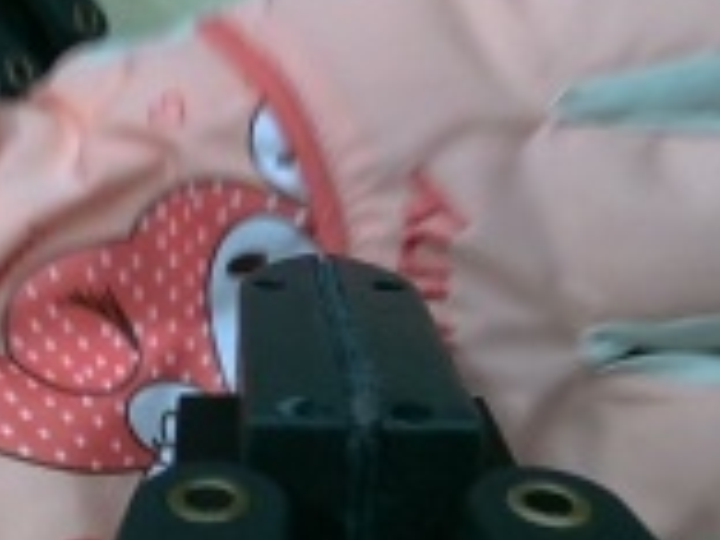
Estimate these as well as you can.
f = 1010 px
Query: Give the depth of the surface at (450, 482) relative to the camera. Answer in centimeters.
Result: 7.7 cm
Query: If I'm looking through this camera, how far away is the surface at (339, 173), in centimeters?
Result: 12.1 cm
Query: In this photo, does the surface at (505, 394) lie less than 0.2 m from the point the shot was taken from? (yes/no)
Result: yes
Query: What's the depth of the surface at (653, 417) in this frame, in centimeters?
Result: 12.3 cm
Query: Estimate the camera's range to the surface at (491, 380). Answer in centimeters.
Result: 12.2 cm
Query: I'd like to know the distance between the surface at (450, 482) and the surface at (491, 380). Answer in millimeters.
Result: 45 mm
